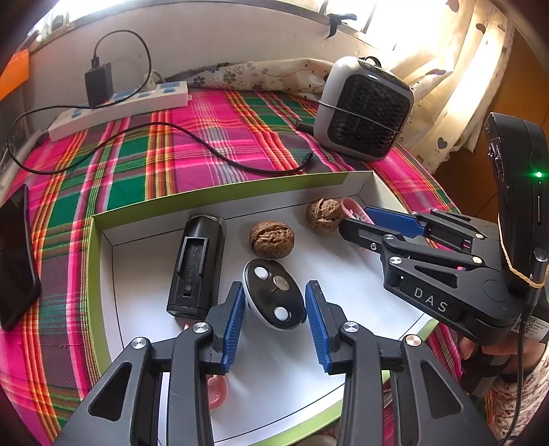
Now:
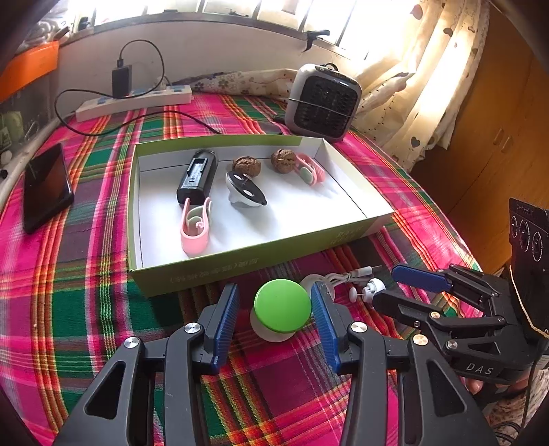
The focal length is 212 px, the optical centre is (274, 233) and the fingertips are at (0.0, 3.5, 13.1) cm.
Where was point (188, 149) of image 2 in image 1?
[178, 210]
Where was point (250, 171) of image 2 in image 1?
[280, 252]
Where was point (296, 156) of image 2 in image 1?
[342, 209]
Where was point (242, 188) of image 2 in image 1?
[270, 306]
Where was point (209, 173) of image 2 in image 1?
[214, 265]
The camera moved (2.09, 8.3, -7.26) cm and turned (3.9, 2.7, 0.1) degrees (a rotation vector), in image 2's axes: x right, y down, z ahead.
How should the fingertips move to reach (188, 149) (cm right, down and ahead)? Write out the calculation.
Same point in image 1: (178, 210)
Lens distortion: too large to triangulate
Depth by eye ~ 19.7 cm
Right of the camera ~ -9.0 cm
Down from the camera ~ -8.9 cm
Offset = (right, down, depth) - fingertips = (-9.0, -8.9, 19.7) - (0.0, 3.5, 13.1) = (-9.0, -12.4, 6.6) cm
Between the fingers? no
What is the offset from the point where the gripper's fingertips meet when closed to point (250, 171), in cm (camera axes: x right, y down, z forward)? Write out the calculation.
Same point in image 1: (280, 252)
Lens distortion: small
Without the rotation = (280, 252) rotated by (-3.9, -2.7, -0.1) degrees = (270, 267)
Disparity in y = 267 - 171 = 96 px
Pixels from centre = 267 - 233 = 34 px
Depth = (focal length * move down - pixels from centre * move ahead) / disparity = (212 * 8.3 - 34 * (-7.26)) / 96 = (1759.6 - (-246.84)) / 96 = 2006.44 / 96 = 20.9 cm
Right of the camera ~ -2.4 cm
Down from the camera ~ -6.4 cm
Offset = (right, down, depth) - fingertips = (-2.4, -6.4, 20.9) - (0.0, 3.5, 13.1) = (-2.4, -9.9, 7.8) cm
Between the fingers? no
